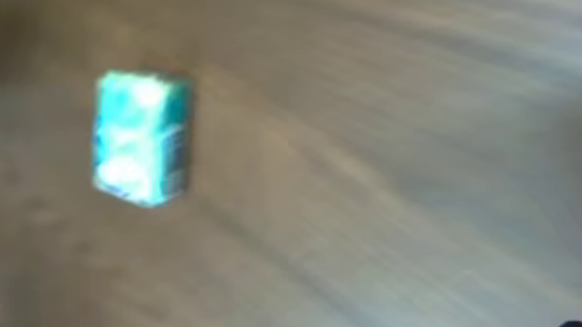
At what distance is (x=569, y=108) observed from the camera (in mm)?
270

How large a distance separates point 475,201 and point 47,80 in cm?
32.2

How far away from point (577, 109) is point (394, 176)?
0.299ft

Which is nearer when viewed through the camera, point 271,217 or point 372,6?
point 372,6

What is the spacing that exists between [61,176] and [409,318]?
0.914ft

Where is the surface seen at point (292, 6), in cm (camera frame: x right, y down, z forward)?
(0.1, -8.5, 33.8)

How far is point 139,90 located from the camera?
0.37m

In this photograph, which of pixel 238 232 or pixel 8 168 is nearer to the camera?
pixel 238 232

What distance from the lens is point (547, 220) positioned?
0.926 feet

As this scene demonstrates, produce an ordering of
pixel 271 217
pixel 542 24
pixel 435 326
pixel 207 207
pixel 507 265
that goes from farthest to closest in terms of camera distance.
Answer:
1. pixel 207 207
2. pixel 271 217
3. pixel 435 326
4. pixel 507 265
5. pixel 542 24

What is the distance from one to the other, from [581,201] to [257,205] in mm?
173

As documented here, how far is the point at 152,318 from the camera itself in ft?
1.41

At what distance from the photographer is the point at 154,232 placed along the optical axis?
0.42 meters

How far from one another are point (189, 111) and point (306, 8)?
4.06 inches

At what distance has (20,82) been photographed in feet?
1.57

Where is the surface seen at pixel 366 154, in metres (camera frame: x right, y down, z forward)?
(0.039, -0.005, 0.326)

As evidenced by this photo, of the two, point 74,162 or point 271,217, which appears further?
point 74,162

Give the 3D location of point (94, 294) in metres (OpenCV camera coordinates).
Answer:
(-0.143, 0.095, 0.462)

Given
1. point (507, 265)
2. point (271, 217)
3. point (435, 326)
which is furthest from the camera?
point (271, 217)

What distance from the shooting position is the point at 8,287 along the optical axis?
1.716 ft

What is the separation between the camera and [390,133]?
0.32 m

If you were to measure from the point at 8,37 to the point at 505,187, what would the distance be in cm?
38.5

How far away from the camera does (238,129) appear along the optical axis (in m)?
0.37
